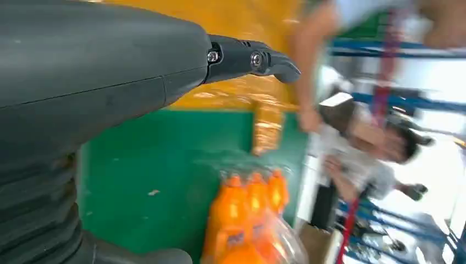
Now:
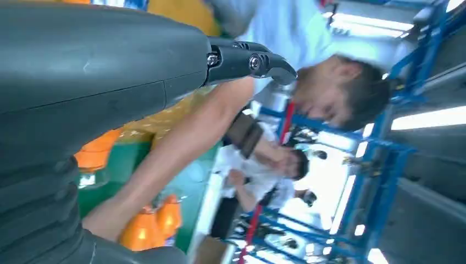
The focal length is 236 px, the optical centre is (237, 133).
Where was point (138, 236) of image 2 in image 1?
[252, 206]
